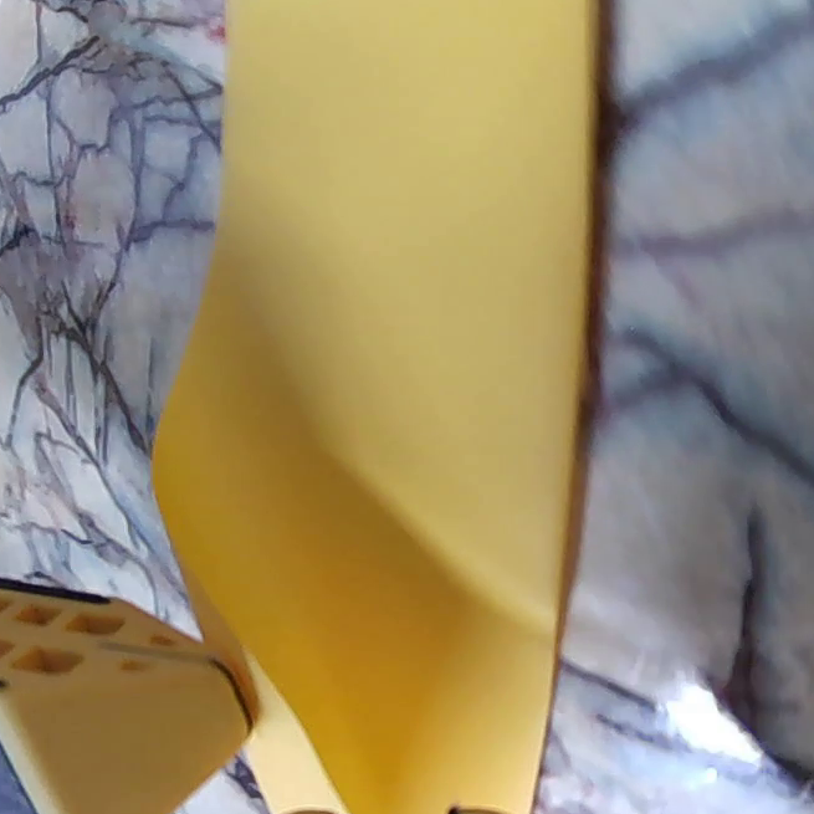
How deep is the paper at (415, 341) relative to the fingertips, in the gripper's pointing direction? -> The paper at (415, 341): 0.060 m.
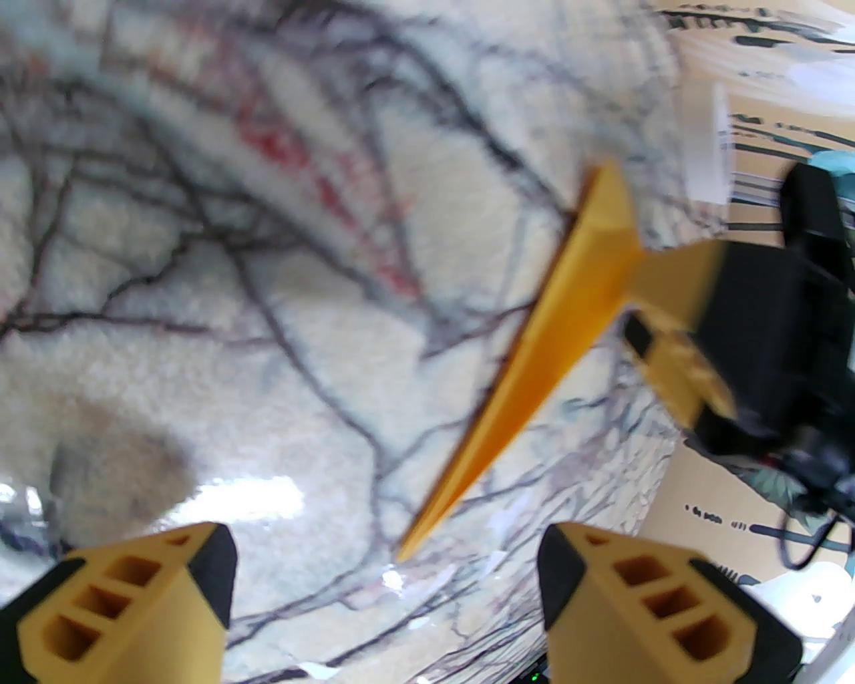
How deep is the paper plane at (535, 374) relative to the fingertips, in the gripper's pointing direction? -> The paper plane at (535, 374): 0.084 m.
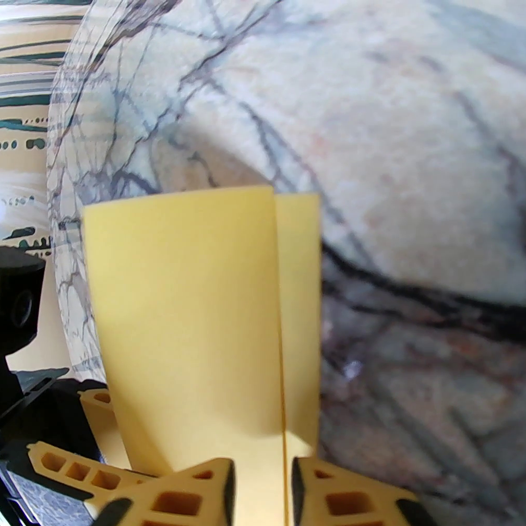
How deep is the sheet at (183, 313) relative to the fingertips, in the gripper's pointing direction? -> The sheet at (183, 313): 0.024 m.
